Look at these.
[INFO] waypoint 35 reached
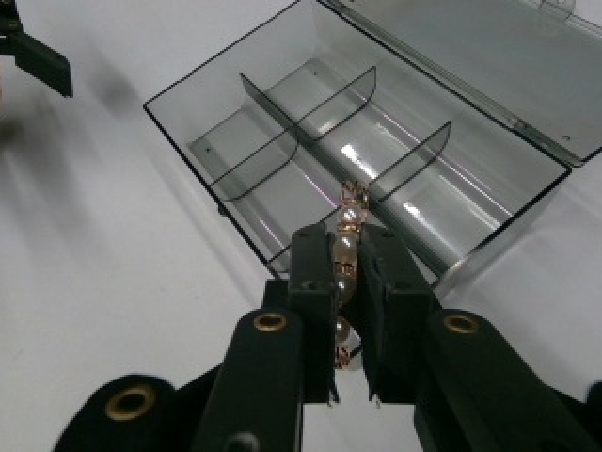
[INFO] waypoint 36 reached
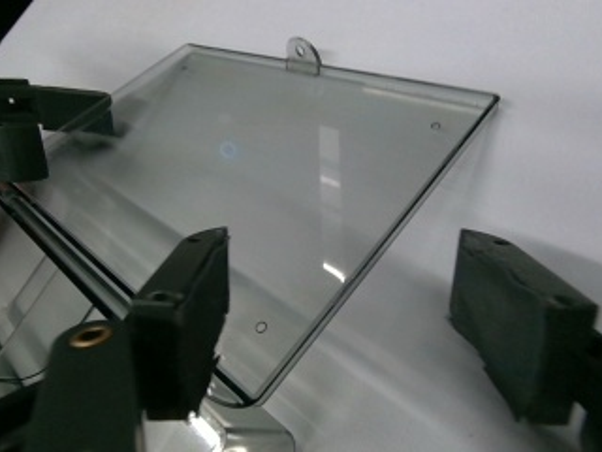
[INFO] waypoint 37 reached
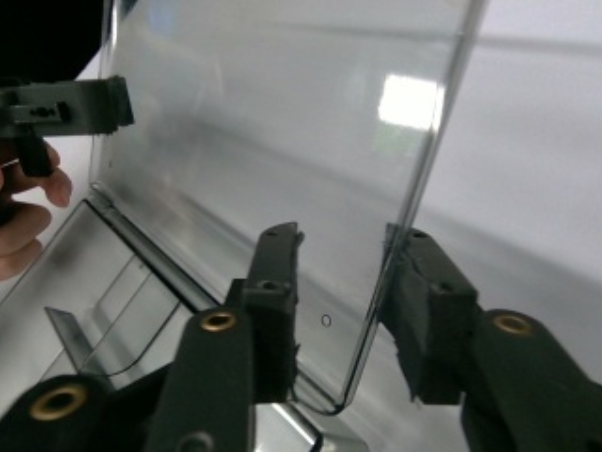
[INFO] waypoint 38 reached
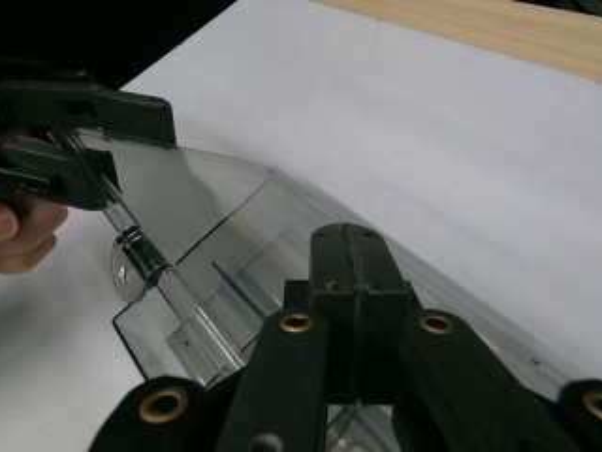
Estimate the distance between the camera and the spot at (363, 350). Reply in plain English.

Its depth is about 81 millimeters.

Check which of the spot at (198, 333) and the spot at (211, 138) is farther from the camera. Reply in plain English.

The spot at (211, 138) is further.

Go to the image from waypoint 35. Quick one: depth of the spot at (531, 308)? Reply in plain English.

About 187 millimeters from the camera.

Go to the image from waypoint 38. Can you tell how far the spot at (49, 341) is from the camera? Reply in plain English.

Depth: 291 millimeters.

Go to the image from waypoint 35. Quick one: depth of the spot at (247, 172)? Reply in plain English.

231 millimeters.

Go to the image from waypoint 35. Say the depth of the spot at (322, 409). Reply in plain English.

The depth is 186 millimeters.

